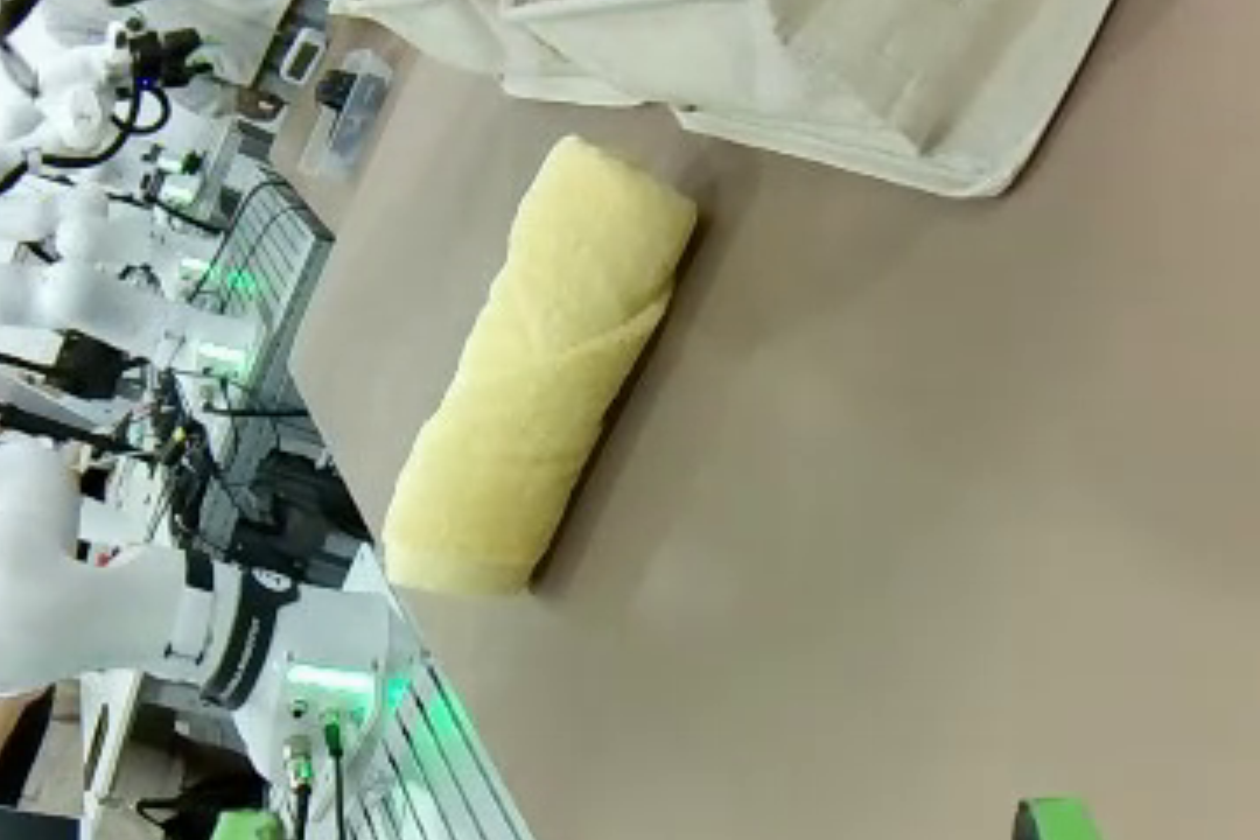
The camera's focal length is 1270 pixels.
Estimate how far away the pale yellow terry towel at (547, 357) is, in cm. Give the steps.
Actual span ≈ 20.9 cm
Opposite edges: (445, 589), (631, 170)
Span in the image = √((631 − 445)² + (589 − 170)²) = 458 px
Distance = focal length × actual span / span in the image = 1270 × 20.9 / 458 = 58.0 cm
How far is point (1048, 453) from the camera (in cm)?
36.9
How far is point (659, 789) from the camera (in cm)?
47.7
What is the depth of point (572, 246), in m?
0.55
